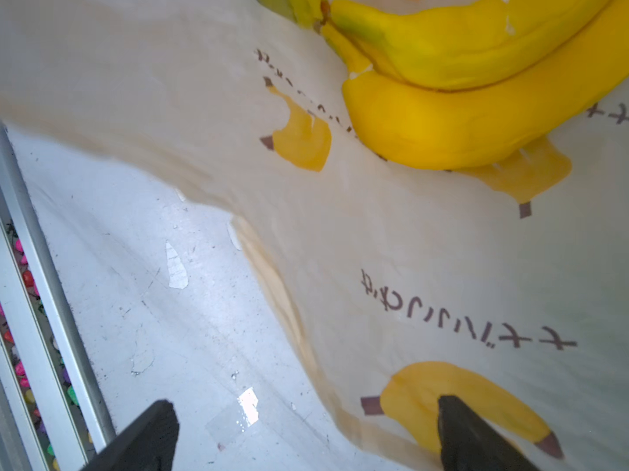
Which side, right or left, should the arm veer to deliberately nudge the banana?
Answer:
Right.
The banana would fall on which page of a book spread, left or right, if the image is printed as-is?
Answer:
Right.
